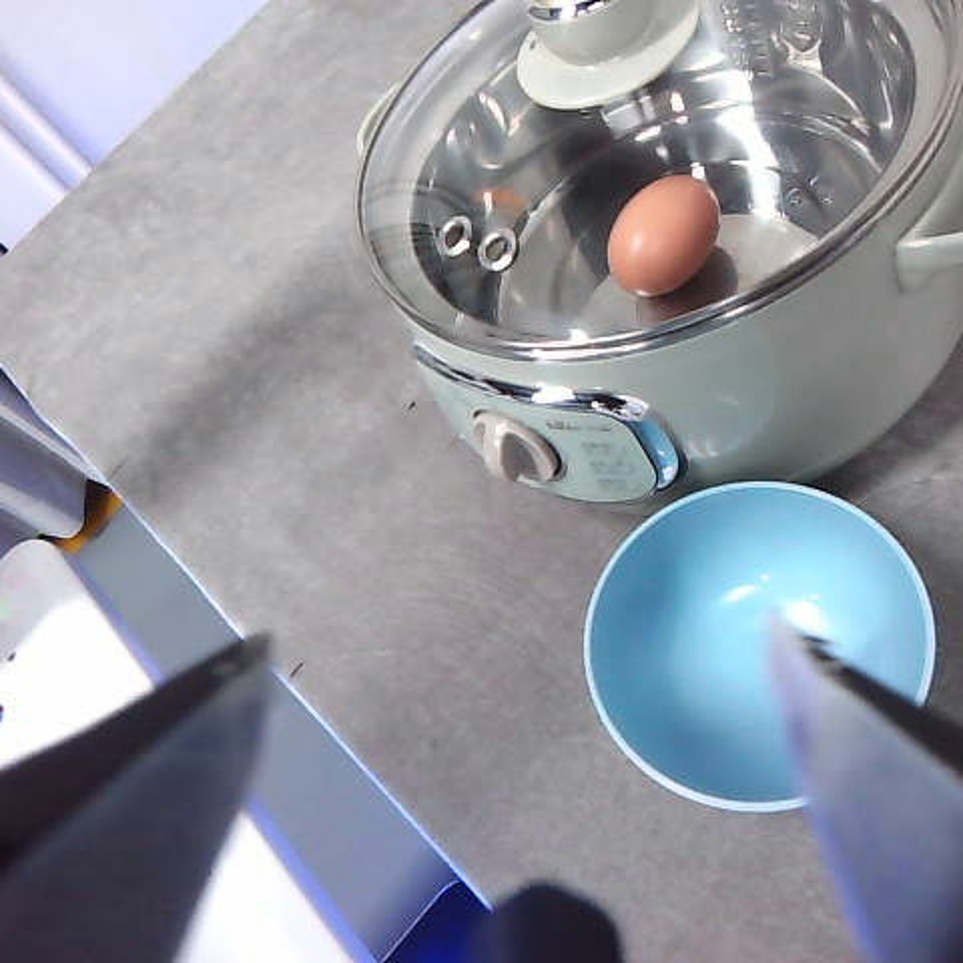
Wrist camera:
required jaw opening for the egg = 5.5 centimetres.
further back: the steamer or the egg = The egg.
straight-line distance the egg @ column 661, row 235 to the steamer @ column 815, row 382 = 10.6 centimetres.
